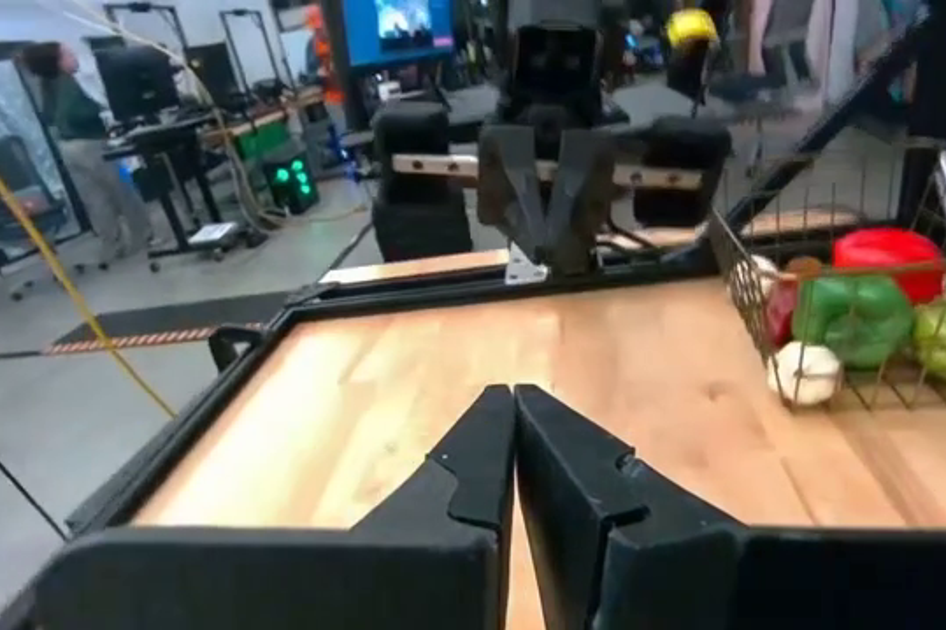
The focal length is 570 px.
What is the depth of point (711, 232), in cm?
64.7
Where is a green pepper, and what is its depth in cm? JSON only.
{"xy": [852, 316], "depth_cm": 42.1}
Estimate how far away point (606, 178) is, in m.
0.303
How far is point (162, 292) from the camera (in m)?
3.961
